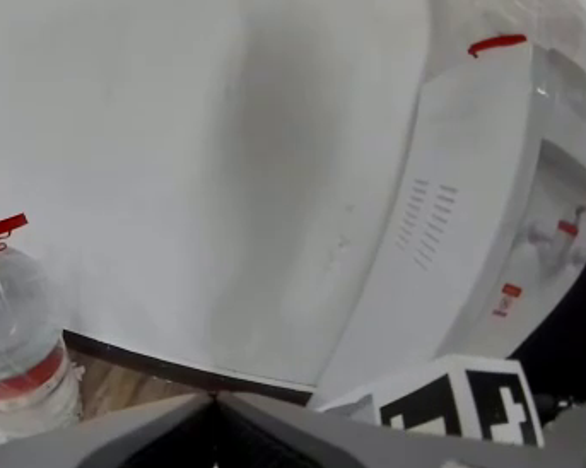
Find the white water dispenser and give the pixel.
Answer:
(503, 221)

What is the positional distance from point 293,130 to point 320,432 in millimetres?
472

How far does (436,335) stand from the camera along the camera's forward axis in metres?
0.297

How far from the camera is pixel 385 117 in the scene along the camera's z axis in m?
0.480

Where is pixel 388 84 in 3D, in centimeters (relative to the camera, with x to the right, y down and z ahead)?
(18.5, -26.9, 46.4)

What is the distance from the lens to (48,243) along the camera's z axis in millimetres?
462

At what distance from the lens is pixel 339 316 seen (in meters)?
0.592

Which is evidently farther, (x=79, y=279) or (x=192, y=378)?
(x=192, y=378)

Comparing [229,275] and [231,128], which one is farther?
[229,275]

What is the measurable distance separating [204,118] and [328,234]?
0.325 meters

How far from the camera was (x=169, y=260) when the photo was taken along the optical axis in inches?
20.25

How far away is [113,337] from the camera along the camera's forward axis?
1.843 feet

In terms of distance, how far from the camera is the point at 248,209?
50.2 centimetres

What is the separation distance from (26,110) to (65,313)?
1.881 ft

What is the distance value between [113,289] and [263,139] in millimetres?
499

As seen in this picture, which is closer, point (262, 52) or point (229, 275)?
point (262, 52)

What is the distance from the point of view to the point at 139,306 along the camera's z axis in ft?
1.774

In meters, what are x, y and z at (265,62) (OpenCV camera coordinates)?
(-0.031, -0.305, 0.430)
